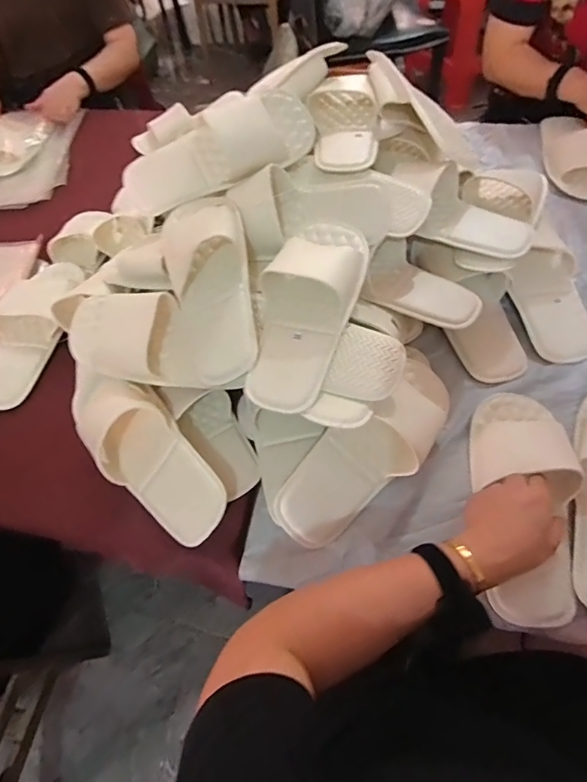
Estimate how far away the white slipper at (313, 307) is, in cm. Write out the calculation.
Edges: (335, 225), (261, 408)
Physical size across the line of sight ≈ 24.1 cm
Size in pixels = √((335 - 261)² + (408 - 225)²) = 197 px
Focal length ≈ 450 px
Depth = focal length × physical size / size in pixels = 450 × 24.1 / 197 = 55.1 cm
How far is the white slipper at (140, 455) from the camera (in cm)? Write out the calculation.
Edges: (76, 363), (206, 539)
Physical size across the line of sight ≈ 28.0 cm
Size in pixels = √((206 - 76)² + (539 - 363)²) = 219 px
Depth = focal length × physical size / size in pixels = 450 × 28.0 / 219 = 57.5 cm
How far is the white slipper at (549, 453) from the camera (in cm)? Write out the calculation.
Edges: (526, 396), (526, 629)
Physical size across the line of sight ≈ 26.3 cm
Size in pixels = 629 - 396 = 233 px
Depth = focal length × physical size / size in pixels = 450 × 26.3 / 233 = 50.8 cm
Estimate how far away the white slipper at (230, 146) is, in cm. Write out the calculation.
Edges: (122, 185), (309, 113)
Physical size across the line of sight ≈ 28.0 cm
Size in pixels = √((309 - 122)² + (185 - 113)²) = 200 px
Depth = focal length × physical size / size in pixels = 450 × 28.0 / 200 = 63.0 cm
